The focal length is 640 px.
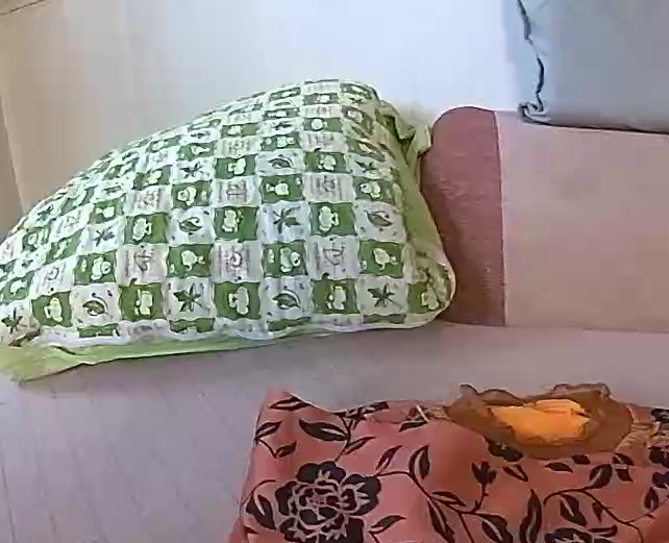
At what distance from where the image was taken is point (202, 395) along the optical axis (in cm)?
59.4

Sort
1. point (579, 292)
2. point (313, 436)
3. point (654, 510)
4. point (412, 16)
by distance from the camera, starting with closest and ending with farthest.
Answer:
1. point (654, 510)
2. point (313, 436)
3. point (579, 292)
4. point (412, 16)

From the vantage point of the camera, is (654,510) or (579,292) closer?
(654,510)

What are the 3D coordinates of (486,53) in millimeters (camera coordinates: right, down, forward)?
(228, -343, 928)

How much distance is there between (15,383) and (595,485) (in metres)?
0.592

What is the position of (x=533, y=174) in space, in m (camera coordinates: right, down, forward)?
(0.239, -0.123, 0.748)

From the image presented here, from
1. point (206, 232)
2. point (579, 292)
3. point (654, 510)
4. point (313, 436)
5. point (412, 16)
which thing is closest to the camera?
point (654, 510)

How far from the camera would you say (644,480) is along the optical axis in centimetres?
40.4

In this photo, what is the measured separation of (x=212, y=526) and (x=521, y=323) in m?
0.449

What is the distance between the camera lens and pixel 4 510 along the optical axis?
0.442m

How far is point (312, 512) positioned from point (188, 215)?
351 mm

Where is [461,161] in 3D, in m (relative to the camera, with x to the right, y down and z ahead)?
(0.160, -0.145, 0.804)

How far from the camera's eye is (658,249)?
681 mm

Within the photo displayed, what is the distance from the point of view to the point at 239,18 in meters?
0.993

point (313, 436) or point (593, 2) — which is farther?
point (593, 2)

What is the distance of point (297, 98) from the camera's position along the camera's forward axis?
0.797m

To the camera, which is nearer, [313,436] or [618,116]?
[313,436]

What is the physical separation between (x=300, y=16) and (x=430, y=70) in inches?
8.83

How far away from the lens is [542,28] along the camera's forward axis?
801mm

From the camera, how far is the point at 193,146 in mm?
715

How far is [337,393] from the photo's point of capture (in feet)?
1.908

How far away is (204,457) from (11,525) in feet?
0.562

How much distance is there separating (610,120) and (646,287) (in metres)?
0.242
